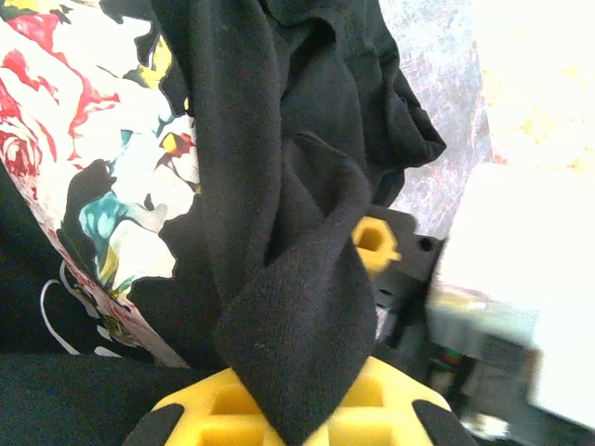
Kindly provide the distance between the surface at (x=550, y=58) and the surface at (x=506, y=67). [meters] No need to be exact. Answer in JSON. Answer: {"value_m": 0.06}
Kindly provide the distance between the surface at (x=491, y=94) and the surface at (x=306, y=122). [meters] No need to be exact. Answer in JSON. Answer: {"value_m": 0.46}
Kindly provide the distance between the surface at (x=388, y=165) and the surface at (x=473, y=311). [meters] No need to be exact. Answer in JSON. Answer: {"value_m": 0.28}
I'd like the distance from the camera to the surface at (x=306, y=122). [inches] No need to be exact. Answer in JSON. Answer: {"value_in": 11}
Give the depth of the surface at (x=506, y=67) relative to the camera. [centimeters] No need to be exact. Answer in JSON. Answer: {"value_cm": 56}
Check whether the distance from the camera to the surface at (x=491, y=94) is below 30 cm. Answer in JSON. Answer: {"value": false}
